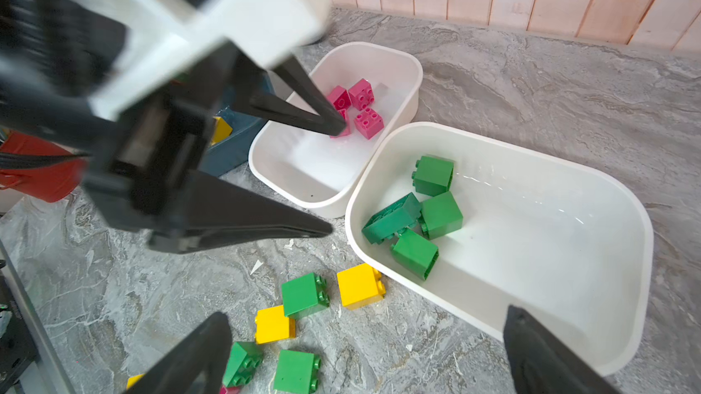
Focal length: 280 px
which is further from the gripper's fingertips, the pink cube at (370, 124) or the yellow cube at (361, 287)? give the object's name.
The pink cube.
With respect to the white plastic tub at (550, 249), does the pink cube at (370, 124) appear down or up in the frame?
Up.
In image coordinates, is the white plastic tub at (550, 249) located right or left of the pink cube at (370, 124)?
Right.
